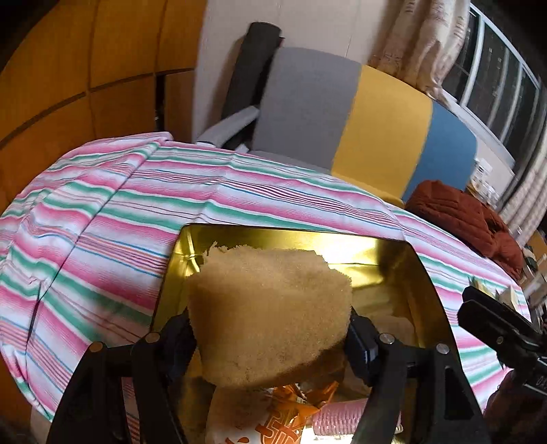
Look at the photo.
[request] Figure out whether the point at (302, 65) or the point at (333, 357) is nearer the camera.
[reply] The point at (333, 357).
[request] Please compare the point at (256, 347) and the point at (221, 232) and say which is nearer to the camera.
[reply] The point at (256, 347).
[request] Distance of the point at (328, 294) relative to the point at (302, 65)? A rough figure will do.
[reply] Roughly 37 inches.
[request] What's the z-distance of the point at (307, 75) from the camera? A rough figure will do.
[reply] Roughly 26 inches.
